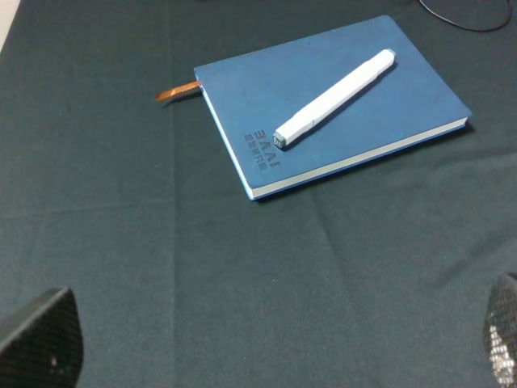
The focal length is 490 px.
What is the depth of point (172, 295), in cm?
35.5
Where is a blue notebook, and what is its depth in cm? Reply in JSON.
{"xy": [420, 92], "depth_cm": 44.1}
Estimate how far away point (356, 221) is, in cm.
38.9
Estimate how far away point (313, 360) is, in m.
0.329
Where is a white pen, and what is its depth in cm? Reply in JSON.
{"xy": [334, 98], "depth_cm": 42.4}
